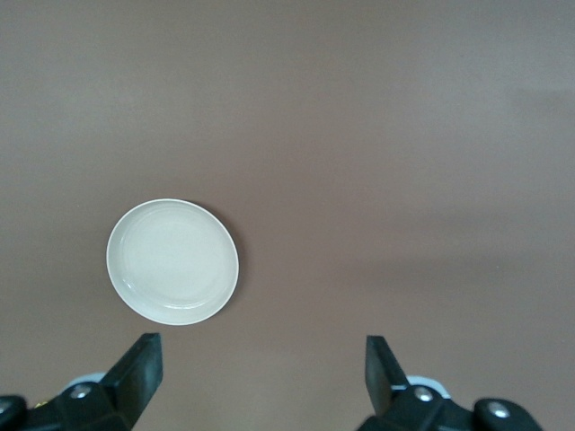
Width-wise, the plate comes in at 197 mm.
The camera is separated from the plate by 537 mm.
